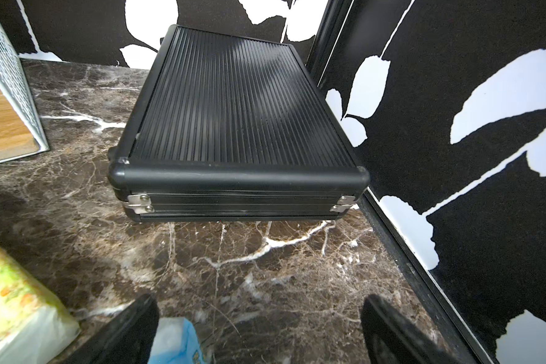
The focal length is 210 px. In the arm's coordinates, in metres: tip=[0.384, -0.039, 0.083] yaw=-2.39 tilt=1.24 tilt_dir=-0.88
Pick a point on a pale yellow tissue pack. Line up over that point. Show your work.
Pale yellow tissue pack: at (20, 327)
Going straight down, the gripper lands at: (237, 336)
Offset right in the image: about -0.112 m
Offset up in the image: about -0.008 m, after correcting for the viewing angle (in raw pixels, the point is above the landing spot)
Image right, in the arm's axes = (cos(yaw), sin(yaw)) = (cos(-2.39), sin(-2.39)) = (-0.731, -0.683)
Image up, in the arm's axes = (-sin(yaw), cos(yaw)) = (0.683, -0.731)
Move = offset right * image right + offset up * image up = -0.112 * (-0.731, -0.683) + (-0.008) * (0.683, -0.731) = (0.076, 0.082) m
Goal = tip + move = (0.384, -0.039) + (0.076, 0.082) = (0.460, 0.043) m
Length of the move = sqrt(0.076^2 + 0.082^2) = 0.112 m
Lined up before the move (within 0.02 m)? 0.112 >= 0.02, so no
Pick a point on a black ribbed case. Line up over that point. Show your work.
Black ribbed case: at (234, 147)
Going straight down, the gripper lands at: (237, 336)
Offset right in the image: about -0.021 m
Offset up in the image: about 0.110 m
Image right, in the arm's axes = (cos(yaw), sin(yaw)) = (cos(-2.39), sin(-2.39)) = (-0.731, -0.683)
Image up, in the arm's axes = (-sin(yaw), cos(yaw)) = (0.683, -0.731)
Move = offset right * image right + offset up * image up = -0.021 * (-0.731, -0.683) + 0.110 * (0.683, -0.731) = (0.090, -0.066) m
Goal = tip + move = (0.384, -0.039) + (0.090, -0.066) = (0.474, -0.105) m
Length of the move = sqrt(0.090^2 + (-0.066)^2) = 0.112 m
Lined up before the move (within 0.02 m)? 0.112 >= 0.02, so no
